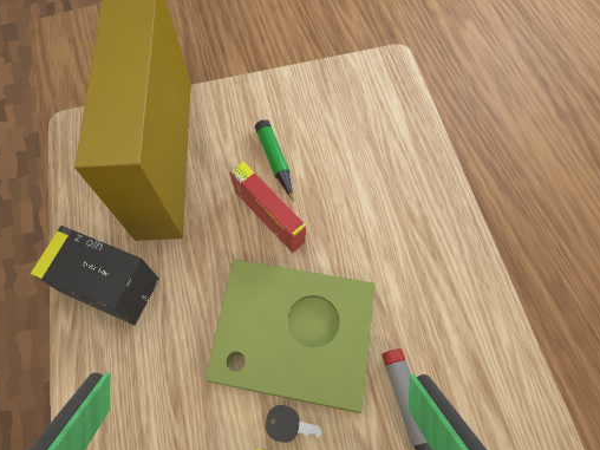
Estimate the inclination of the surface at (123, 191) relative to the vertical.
0°
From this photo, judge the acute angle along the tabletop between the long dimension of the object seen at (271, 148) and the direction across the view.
69°
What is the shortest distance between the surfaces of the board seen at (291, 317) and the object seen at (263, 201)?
0.019 metres
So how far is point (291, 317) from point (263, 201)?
0.101 metres
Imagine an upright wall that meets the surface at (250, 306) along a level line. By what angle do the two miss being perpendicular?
0°
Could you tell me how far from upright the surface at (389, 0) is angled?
90°
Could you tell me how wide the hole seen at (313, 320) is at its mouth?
0.043 metres
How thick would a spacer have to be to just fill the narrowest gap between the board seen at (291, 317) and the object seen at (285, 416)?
0.006 metres
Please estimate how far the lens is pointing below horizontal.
68°
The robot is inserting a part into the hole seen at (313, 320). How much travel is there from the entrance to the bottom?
0.007 metres
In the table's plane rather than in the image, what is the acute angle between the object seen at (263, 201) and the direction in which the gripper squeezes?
49°
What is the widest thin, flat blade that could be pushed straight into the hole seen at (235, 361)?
0.016 metres
